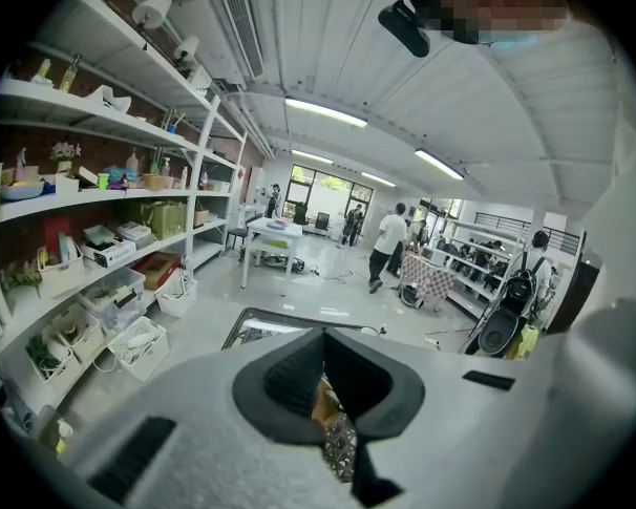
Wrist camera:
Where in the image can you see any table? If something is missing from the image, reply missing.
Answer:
(258, 320)
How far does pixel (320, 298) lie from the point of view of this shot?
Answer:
6.7 ft
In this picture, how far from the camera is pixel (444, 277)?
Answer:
7.2 ft
